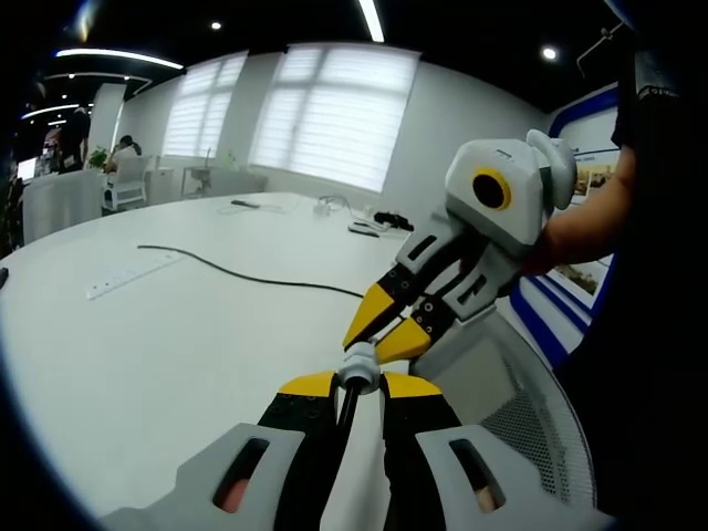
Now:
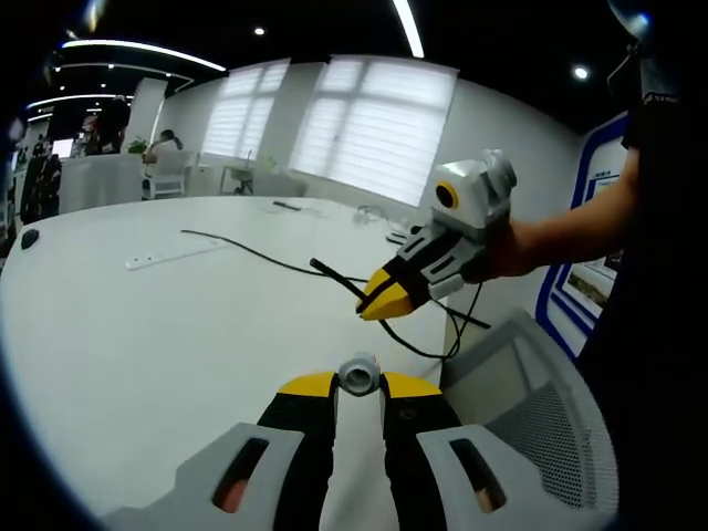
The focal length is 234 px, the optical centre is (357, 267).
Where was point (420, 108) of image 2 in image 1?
[380, 93]
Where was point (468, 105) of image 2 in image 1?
[431, 88]
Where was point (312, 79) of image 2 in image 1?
[270, 70]
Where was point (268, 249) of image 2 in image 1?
[225, 257]
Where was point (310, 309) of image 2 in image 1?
[269, 320]
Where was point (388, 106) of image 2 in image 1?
[347, 93]
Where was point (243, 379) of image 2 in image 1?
[208, 409]
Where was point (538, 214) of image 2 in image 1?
hidden
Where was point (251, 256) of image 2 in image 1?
[208, 266]
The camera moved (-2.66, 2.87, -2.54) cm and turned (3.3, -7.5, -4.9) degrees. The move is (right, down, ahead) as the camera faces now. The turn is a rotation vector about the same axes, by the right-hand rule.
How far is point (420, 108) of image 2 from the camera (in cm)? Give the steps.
In image 1: (380, 93)
Lens distortion: too large to triangulate
Estimated depth ≈ 211.4 cm
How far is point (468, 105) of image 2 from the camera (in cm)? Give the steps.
In image 1: (431, 88)
Lens distortion: too large to triangulate
Estimated depth ≈ 183.3 cm
